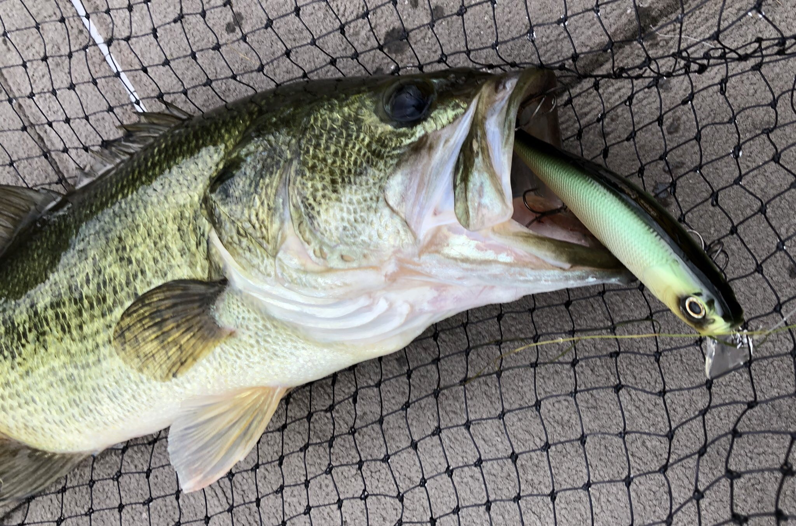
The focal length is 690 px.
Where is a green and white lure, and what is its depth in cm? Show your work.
Pixel: (645, 246)
Opposite edges: (519, 129), (751, 349)
Size in the image = √((751 - 519)² + (349 - 129)²) = 320 px
Real size ≈ 11.8 cm
Distance from the camera = focal length × real size / size in the image = 690 × 11.8 / 320 = 25.4 cm
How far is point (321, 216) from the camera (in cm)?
29.0
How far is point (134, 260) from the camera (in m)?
0.32
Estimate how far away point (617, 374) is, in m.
0.38
